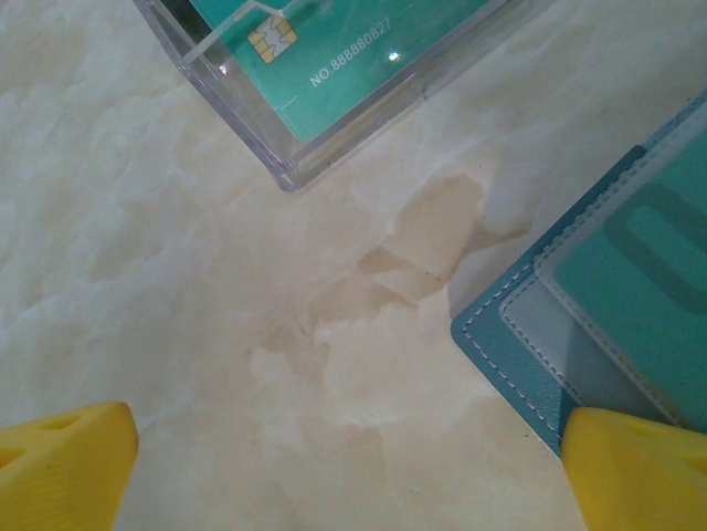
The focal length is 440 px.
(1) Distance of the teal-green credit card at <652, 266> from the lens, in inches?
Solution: ~3.6 in
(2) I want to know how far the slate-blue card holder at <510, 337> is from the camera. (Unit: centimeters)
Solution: ~10.2 cm
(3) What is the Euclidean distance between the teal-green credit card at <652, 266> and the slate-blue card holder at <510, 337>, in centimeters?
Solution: ~3.3 cm
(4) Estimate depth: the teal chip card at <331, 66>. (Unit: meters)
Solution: ~0.118 m
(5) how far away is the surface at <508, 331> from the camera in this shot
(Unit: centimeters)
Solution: ~10.2 cm
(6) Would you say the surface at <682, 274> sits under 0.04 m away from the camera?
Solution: no
